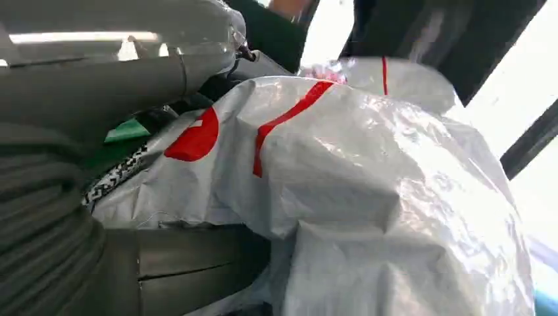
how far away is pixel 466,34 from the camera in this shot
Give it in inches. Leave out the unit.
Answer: 12.7
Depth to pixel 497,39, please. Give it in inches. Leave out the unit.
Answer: 12.2
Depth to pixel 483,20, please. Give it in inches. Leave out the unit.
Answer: 12.3
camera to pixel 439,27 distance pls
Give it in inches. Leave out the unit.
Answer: 13.2
